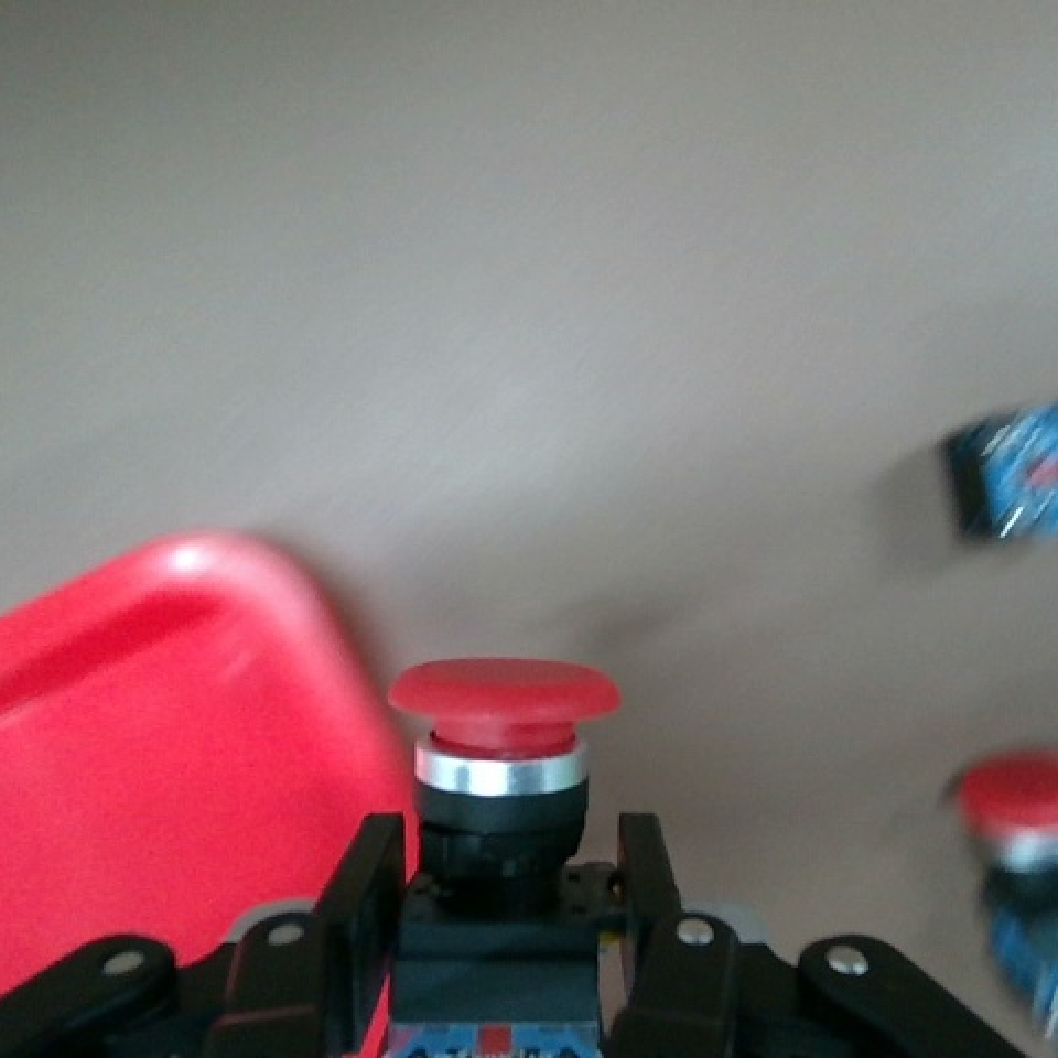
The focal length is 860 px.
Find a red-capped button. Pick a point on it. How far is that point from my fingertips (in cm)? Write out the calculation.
Where the fingertips would meet: pixel (508, 861), depth ≈ 16.4 cm
Red-capped button: pixel (494, 706), depth ≈ 13.9 cm
Ahead = object depth - fingertip depth = 13.9 - 16.4 = -2.5 cm
Right of the fingertips ≈ -0.1 cm
Down from the fingertips ≈ -3.5 cm
Distance = √(ahead² + right² + down²) = √((-2.5)² + (-0.1)² + (-3.5)²) = 4.3 cm
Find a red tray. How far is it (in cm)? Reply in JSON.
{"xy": [155, 750], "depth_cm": 25.4}
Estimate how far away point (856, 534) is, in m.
0.266
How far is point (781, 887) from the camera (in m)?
0.269
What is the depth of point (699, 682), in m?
0.265
